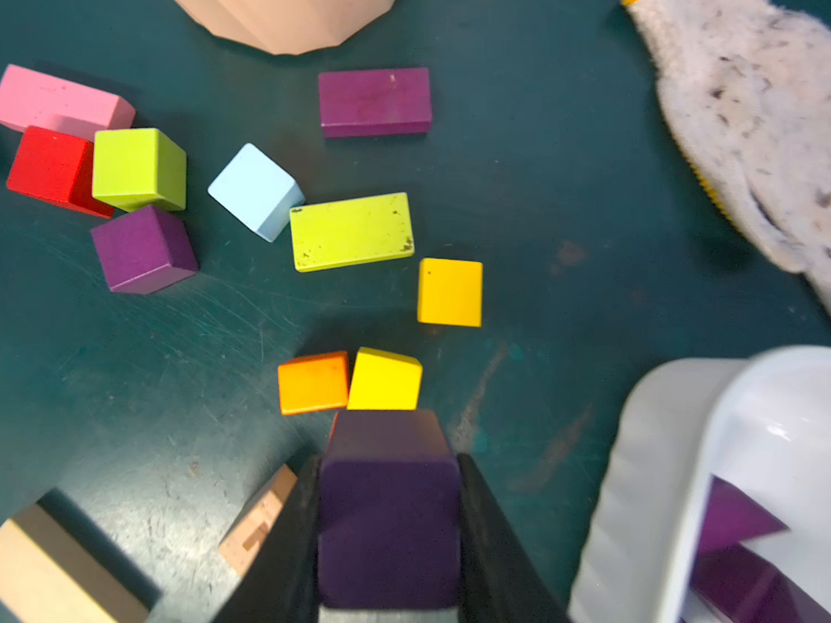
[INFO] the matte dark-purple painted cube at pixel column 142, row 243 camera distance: 7 in.
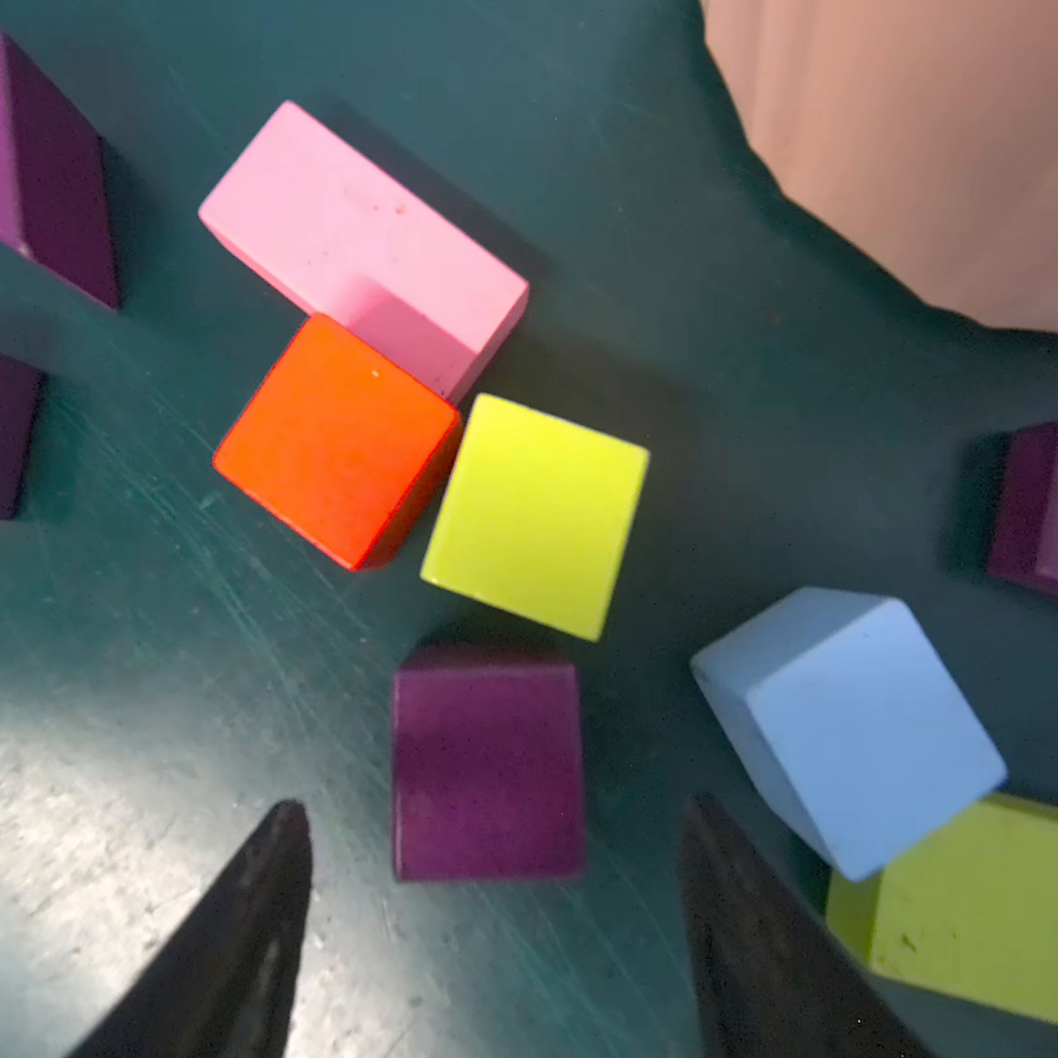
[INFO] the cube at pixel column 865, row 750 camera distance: 4 in.
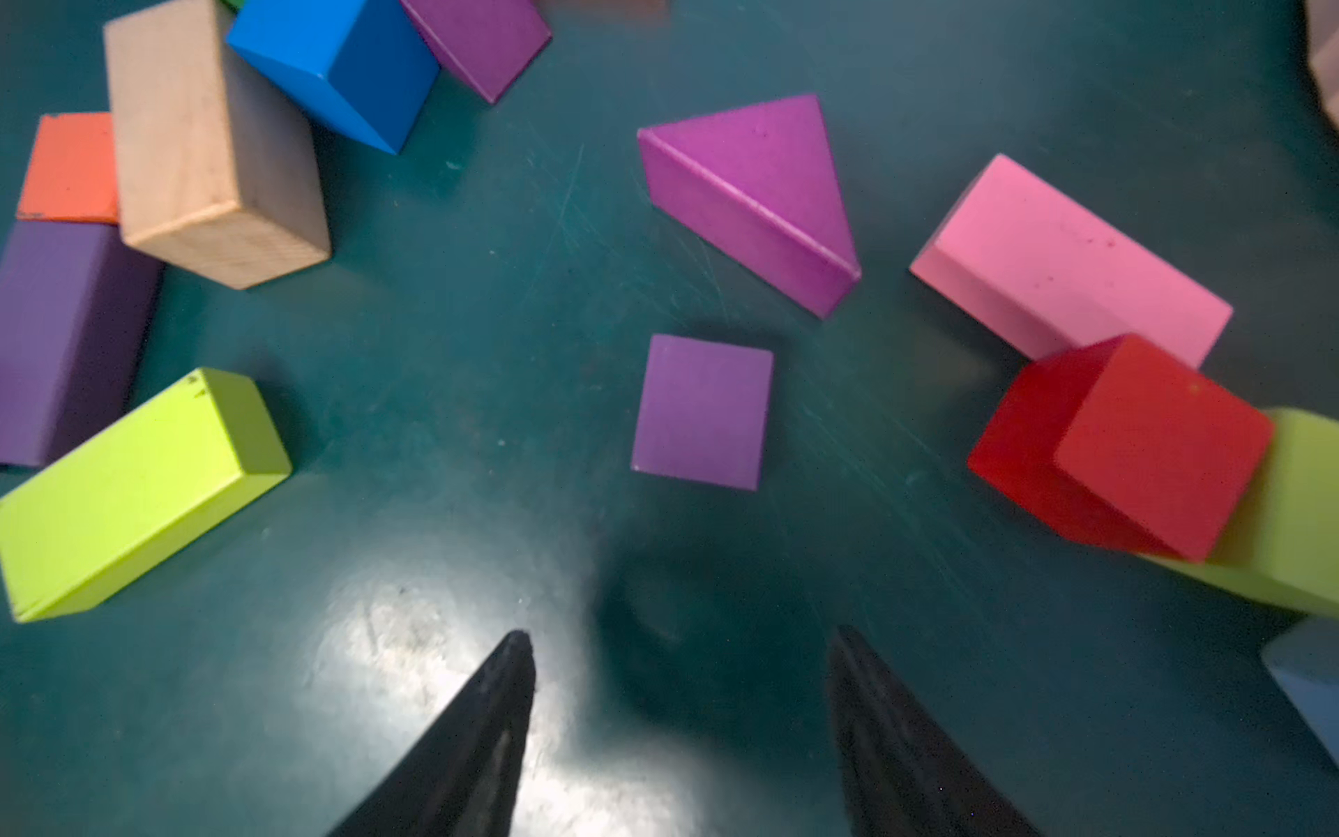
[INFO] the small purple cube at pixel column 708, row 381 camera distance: 4 in.
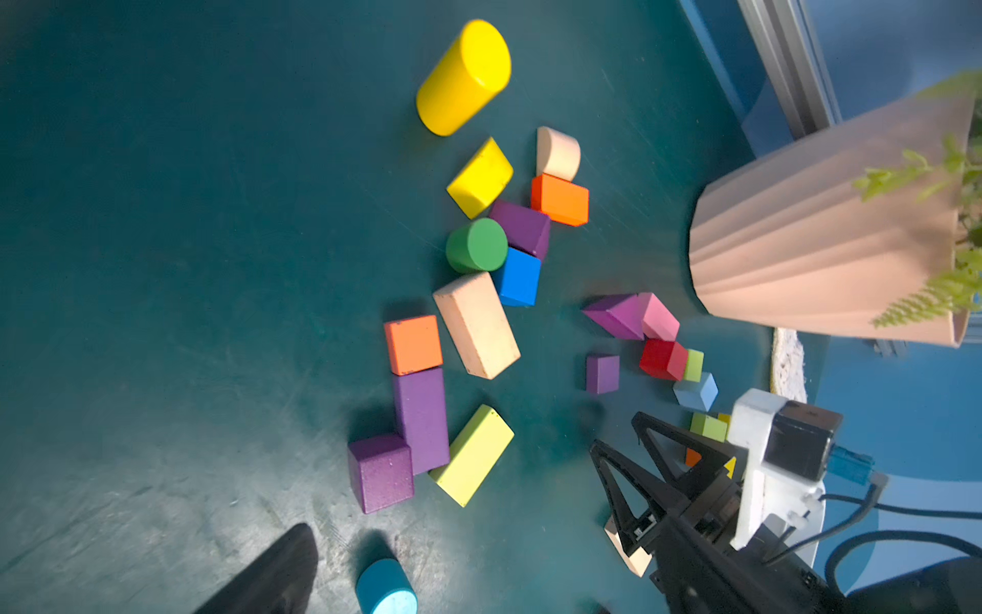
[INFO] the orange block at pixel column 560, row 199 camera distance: 10 in.
